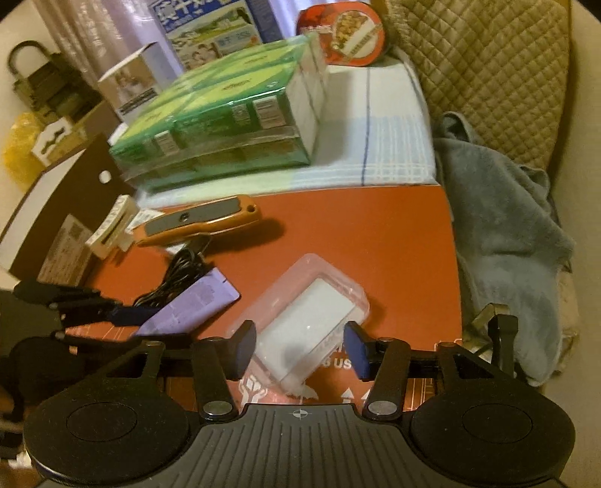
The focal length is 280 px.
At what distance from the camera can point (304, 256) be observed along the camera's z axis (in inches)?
8.99

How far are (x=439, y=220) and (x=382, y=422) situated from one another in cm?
20.0

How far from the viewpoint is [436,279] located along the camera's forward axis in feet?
0.616

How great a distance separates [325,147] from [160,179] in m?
0.223

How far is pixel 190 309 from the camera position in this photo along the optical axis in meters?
0.221

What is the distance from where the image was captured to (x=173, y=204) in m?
0.336

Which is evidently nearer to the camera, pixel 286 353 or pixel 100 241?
pixel 286 353

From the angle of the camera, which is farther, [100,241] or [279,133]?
[100,241]

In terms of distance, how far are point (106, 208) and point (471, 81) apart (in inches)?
28.02

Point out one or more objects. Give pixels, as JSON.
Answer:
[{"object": "clear case", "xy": [312, 312]}]

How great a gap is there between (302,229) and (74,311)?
206mm

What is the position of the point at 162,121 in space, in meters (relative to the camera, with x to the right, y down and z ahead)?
(-0.163, -0.165, 0.276)

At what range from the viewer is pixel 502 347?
0.163 metres

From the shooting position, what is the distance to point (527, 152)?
0.477 metres

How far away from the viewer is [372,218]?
0.767ft

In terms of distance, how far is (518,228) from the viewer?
401mm

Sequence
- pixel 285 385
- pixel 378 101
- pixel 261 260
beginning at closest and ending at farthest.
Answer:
pixel 285 385 < pixel 261 260 < pixel 378 101

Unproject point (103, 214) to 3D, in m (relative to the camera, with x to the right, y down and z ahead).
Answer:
(-0.294, -0.068, 0.342)
